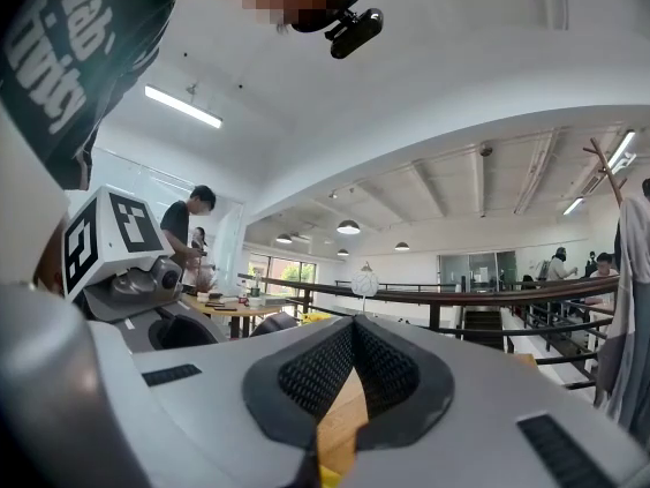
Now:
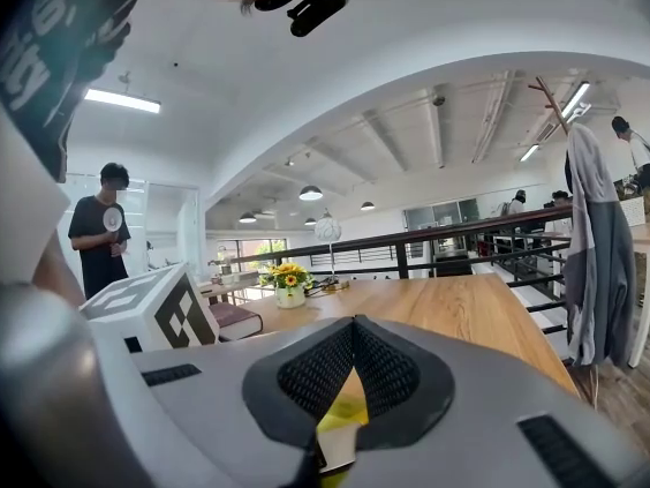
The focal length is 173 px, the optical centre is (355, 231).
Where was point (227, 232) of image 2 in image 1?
[262, 247]
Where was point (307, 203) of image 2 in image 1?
[343, 235]
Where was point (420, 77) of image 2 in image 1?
[469, 132]
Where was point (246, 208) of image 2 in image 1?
[284, 229]
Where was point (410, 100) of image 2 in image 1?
[457, 150]
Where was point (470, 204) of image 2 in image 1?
[508, 256]
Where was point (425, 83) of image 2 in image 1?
[474, 139]
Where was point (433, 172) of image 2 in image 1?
[473, 220]
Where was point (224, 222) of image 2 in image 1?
[261, 237]
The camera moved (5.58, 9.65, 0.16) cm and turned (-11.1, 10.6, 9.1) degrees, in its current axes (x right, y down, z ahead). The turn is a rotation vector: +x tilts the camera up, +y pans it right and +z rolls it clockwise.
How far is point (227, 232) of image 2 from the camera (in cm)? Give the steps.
In image 1: (262, 247)
Lens distortion: too large to triangulate
Depth ≈ 502.3 cm
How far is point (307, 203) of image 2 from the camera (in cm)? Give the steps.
In image 1: (343, 235)
Lens distortion: small
Corrected for the turn = (343, 235) rotated by (11.1, -10.6, -9.1) degrees = (308, 205)
Disparity in y = 205 - 203 = 2 px, too small to triangulate
Depth ≈ 708.1 cm
